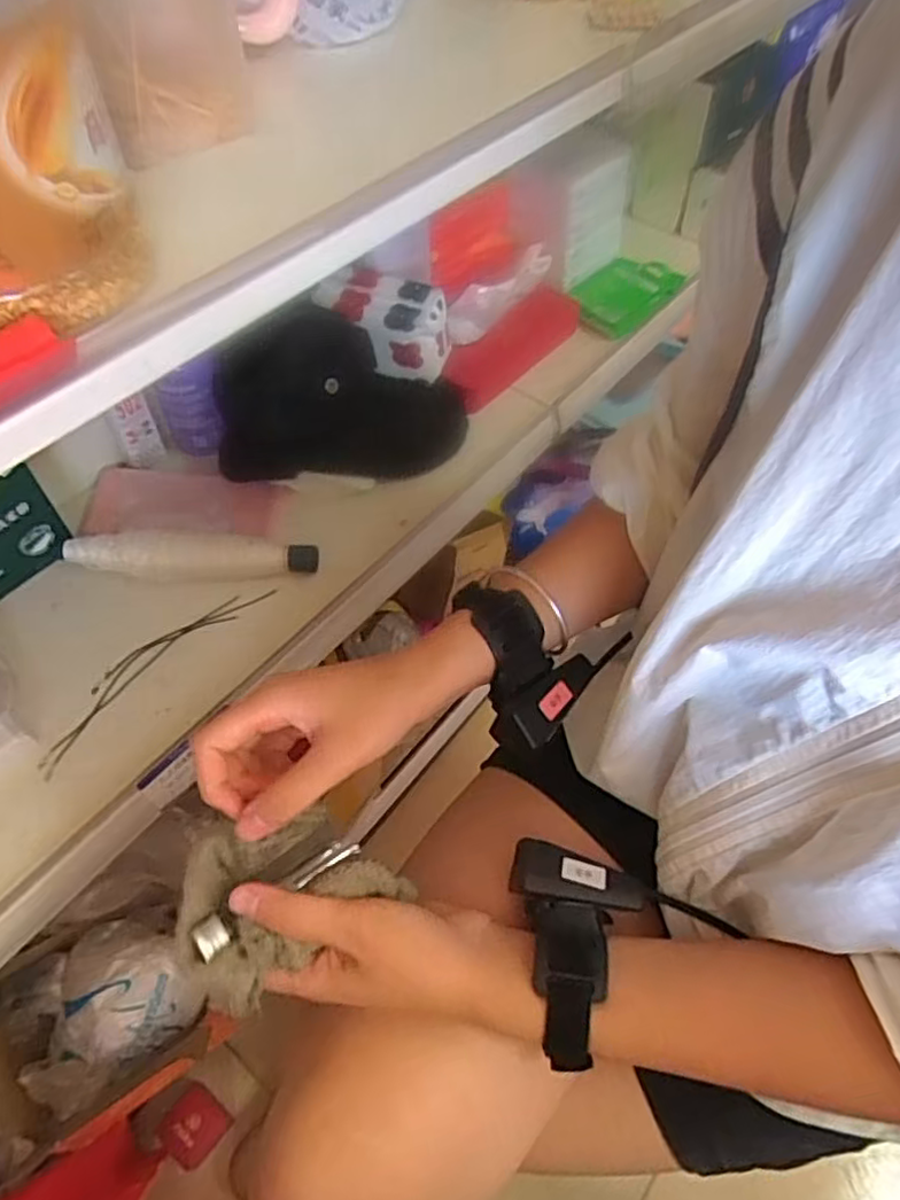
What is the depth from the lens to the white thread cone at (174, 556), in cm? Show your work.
Opposite edges: (61, 553), (320, 558)
Real size across the line of sight ≈ 23.2 cm
Size in pixels = √((320 − 61)² + (558 − 553)²) = 259 px
Focal length ≈ 710 px
Distance from the camera = focal length × real size / size in pixels = 710 × 23.2 / 259 = 63.6 cm
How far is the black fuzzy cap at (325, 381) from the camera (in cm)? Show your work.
Opposite edges: (214, 397), (464, 399)
Real size across the line of sight ≈ 25.0 cm
Size in pixels = √((464 − 214)² + (399 − 397)²) = 250 px
Distance from the camera = focal length × real size / size in pixels = 710 × 25.0 / 250 = 71.0 cm
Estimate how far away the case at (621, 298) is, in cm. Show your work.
Opposite edges: (585, 326), (663, 262)
Real size across the line of sight ≈ 12.4 cm
Size in pixels = √((663 − 585)² + (326 − 262)²) = 101 px
Distance from the camera = focal length × real size / size in pixels = 710 × 12.4 / 101 = 87.2 cm
